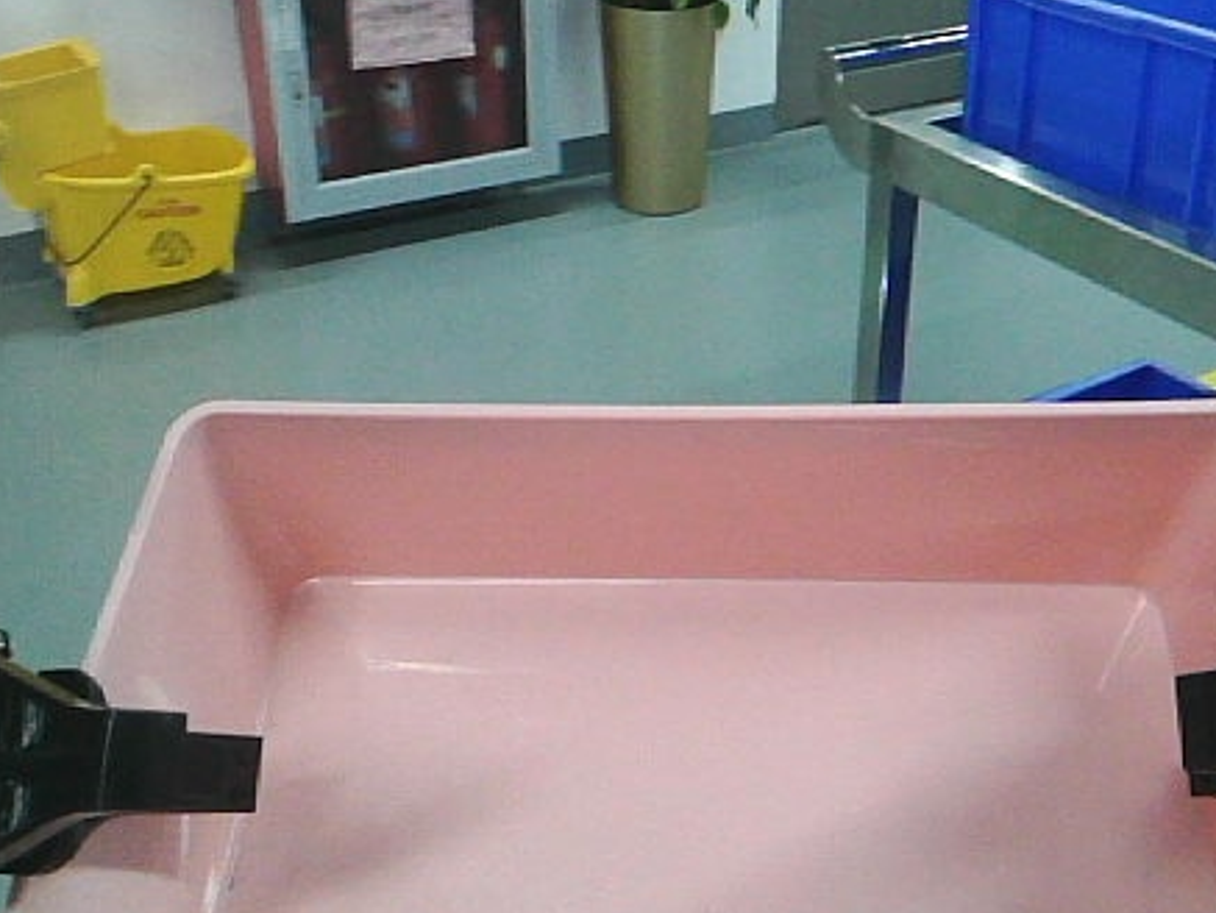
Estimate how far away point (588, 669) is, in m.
0.456
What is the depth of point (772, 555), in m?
0.461
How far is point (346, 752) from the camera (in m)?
0.443
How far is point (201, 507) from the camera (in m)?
0.409
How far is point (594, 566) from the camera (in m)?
0.470
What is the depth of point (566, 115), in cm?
331.5
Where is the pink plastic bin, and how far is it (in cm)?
(563, 716), 44.9 cm
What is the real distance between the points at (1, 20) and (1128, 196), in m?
2.585
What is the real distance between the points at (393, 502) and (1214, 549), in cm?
25.9
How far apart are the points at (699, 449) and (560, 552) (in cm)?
8.2
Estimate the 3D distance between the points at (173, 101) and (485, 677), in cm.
307.9
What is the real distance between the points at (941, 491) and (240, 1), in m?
3.145
